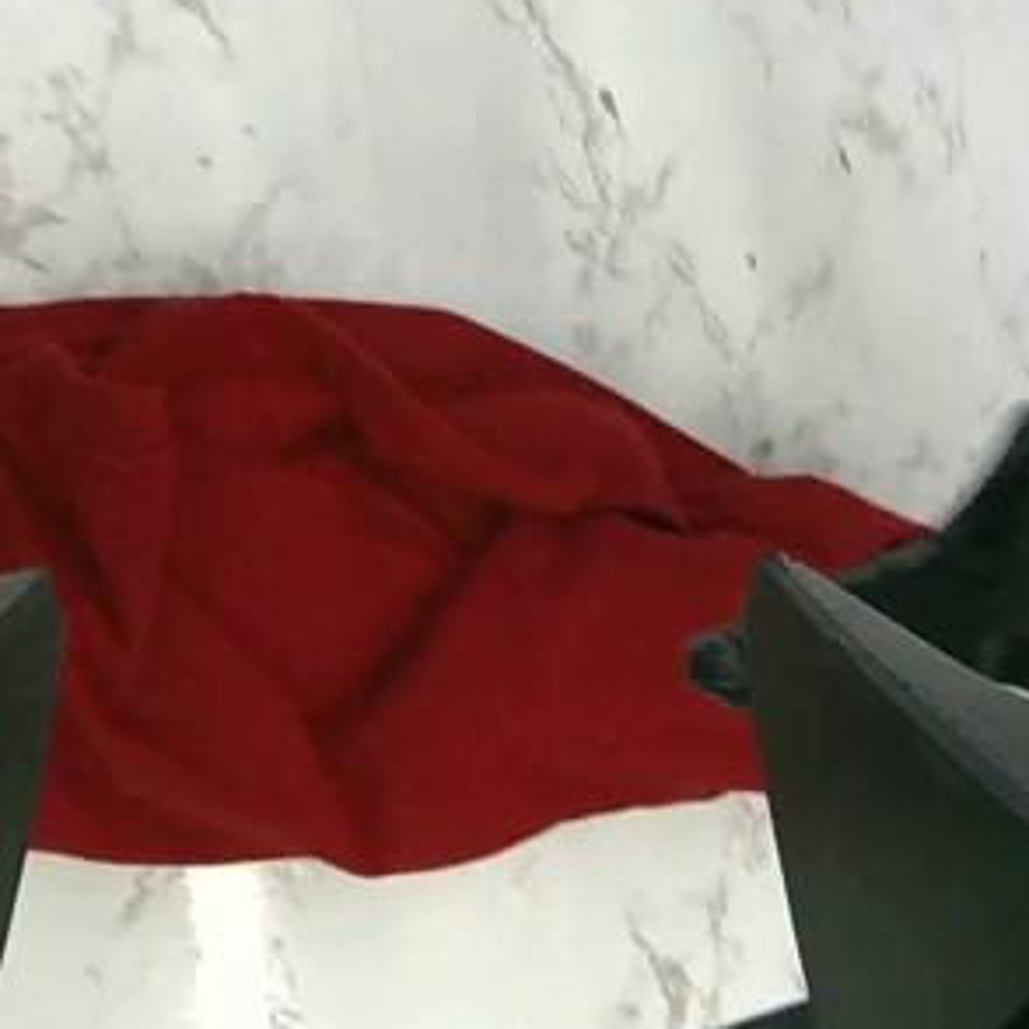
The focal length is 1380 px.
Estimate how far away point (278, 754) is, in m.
0.452
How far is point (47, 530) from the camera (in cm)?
42.0
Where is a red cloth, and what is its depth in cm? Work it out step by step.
Position in the image: (386, 575)
Endpoints: (47, 844), (130, 301)
Size in the image = sqrt((130 - 47)^2 + (844 - 301)^2) = 549 px
Real size ≈ 18.3 cm
Depth = focal length * real size / size in the image = 1380 * 18.3 / 549 = 46.0 cm
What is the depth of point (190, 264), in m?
0.502
